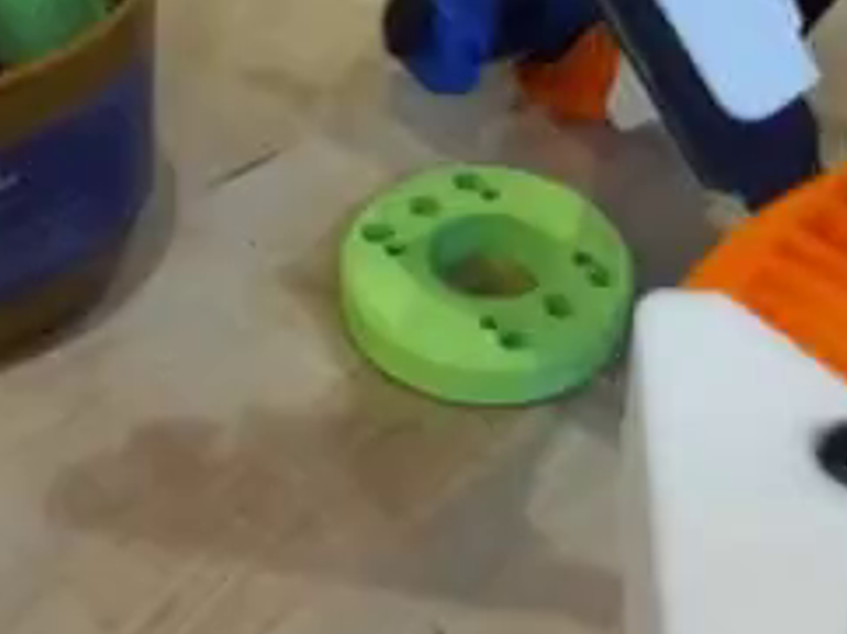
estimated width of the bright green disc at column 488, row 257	8.5 cm.
